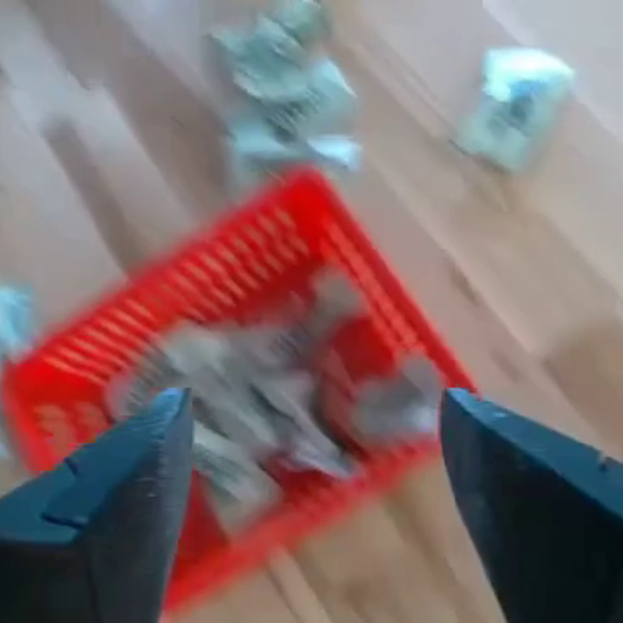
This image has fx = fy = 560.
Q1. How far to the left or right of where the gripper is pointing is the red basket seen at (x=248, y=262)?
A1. The TCP must translate sideways to align with the red basket seen at (x=248, y=262), by 2.0 centimeters left.

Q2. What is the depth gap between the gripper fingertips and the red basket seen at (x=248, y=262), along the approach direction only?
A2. Projected onto the approach axis, the distance from the fingertips to the red basket seen at (x=248, y=262) comes to 13.9 centimeters.

